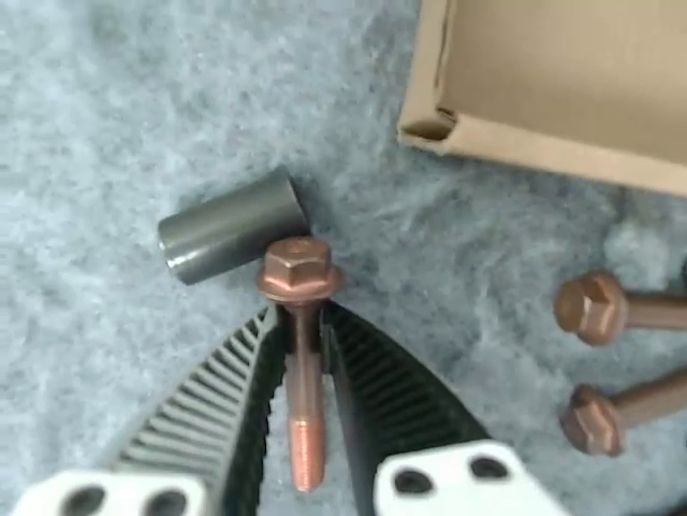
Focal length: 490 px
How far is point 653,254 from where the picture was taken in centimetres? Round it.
13cm.
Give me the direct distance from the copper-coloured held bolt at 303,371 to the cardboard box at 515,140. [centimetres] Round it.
7cm.
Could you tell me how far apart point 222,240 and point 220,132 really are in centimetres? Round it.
3cm.
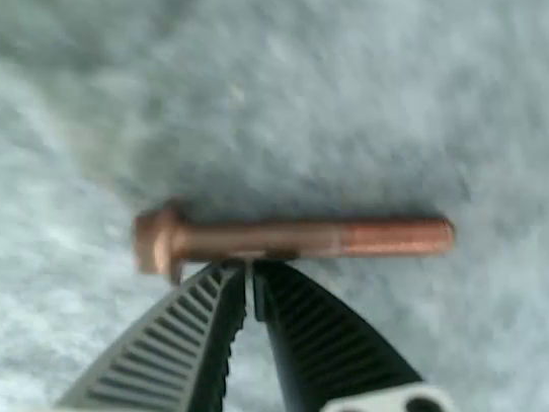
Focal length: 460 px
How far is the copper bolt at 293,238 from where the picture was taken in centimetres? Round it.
12cm.
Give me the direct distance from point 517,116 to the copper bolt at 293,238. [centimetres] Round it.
6cm.
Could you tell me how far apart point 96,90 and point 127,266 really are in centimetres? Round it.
5cm.
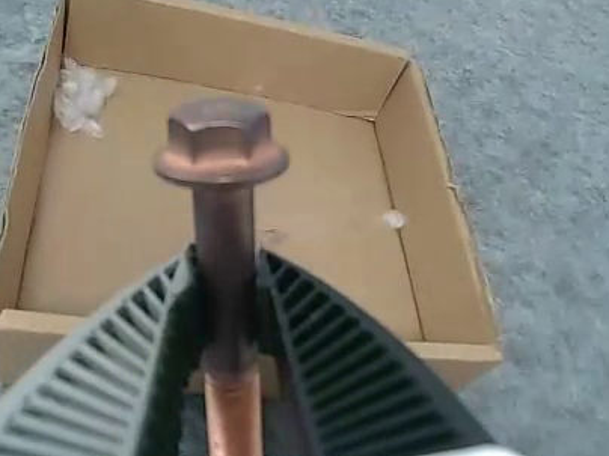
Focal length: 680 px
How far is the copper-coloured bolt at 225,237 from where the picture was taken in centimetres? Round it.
11cm.
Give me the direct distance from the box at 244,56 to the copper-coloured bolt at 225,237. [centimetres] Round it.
21cm.
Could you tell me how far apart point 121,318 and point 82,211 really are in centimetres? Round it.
17cm.
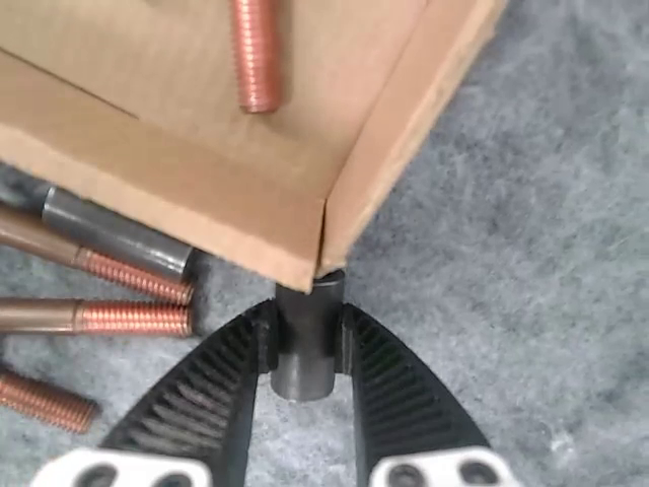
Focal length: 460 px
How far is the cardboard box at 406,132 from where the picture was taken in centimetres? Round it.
8cm.
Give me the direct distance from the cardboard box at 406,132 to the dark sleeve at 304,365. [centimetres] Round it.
7cm.
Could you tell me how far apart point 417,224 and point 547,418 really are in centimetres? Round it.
8cm.
